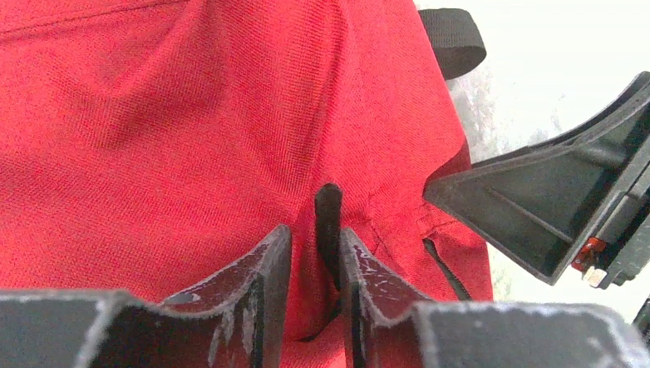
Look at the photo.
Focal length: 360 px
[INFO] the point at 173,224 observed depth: 15 cm
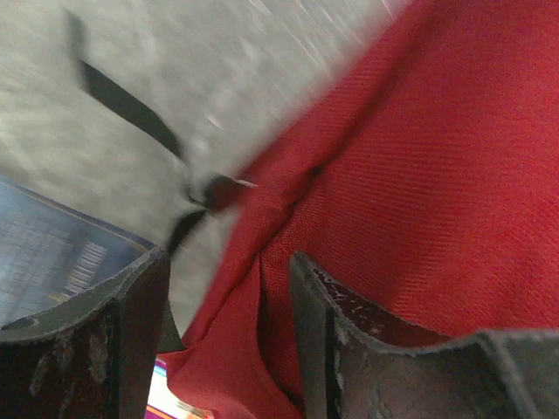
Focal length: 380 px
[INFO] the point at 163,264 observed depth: 14 cm
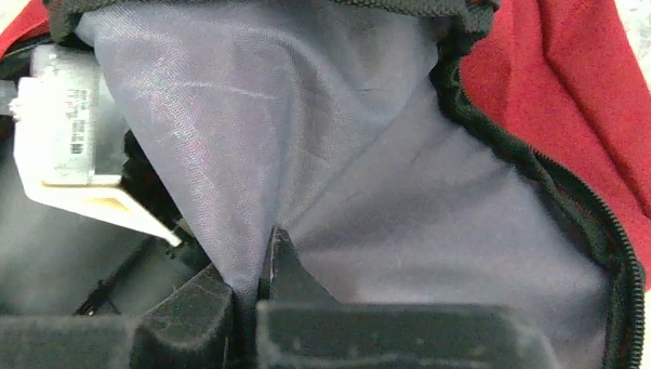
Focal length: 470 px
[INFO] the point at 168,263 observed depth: 18 cm
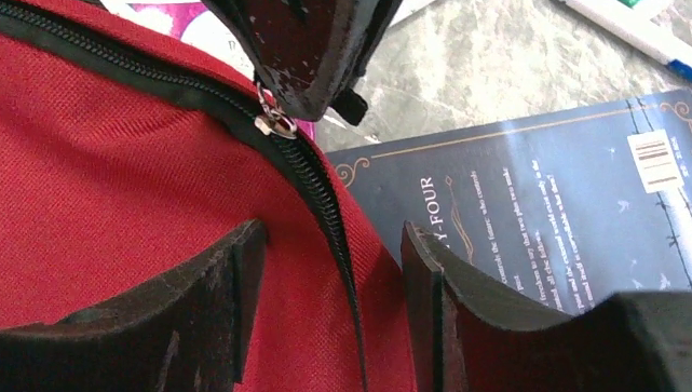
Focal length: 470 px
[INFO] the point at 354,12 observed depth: 8 cm
